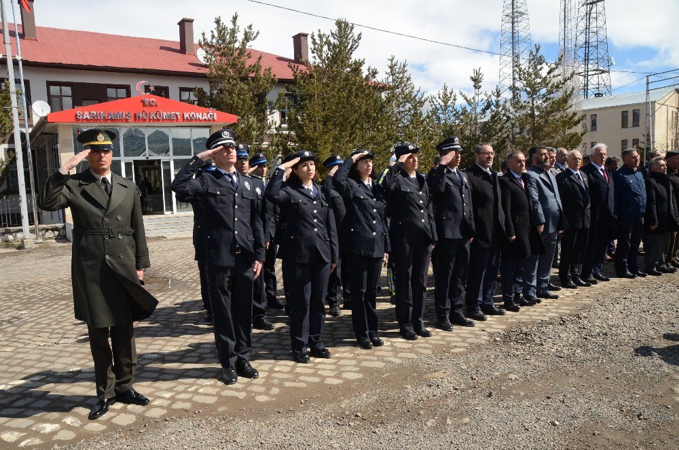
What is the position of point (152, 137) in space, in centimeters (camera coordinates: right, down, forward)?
(-793, -370, 2155)

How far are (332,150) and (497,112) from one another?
12.3m

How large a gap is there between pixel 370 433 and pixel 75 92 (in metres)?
30.5

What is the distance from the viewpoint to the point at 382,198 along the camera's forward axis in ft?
18.0

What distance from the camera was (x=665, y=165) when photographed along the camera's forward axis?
8.98m

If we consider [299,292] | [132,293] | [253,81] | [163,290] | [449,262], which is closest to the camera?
[132,293]

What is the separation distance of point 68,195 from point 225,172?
1275mm

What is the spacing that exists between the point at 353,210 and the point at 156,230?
51.2 ft

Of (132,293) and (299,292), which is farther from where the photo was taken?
(299,292)

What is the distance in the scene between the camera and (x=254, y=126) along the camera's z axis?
23.4 metres

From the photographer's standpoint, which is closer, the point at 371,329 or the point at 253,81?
the point at 371,329

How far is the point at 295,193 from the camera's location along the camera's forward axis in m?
4.91

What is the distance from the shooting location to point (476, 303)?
6297mm

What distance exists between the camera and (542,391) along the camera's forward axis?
156 inches

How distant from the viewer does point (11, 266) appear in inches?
486

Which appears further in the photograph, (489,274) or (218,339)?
(489,274)

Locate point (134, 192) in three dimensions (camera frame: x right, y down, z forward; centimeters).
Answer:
(-163, -26, 402)

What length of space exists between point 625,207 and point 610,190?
398mm

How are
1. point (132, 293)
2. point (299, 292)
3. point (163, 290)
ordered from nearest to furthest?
point (132, 293)
point (299, 292)
point (163, 290)

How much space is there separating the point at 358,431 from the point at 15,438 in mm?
2318

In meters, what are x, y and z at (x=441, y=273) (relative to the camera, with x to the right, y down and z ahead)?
(1.19, 0.56, 5.90)

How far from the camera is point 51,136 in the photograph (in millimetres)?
22375

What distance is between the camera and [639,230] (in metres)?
8.51
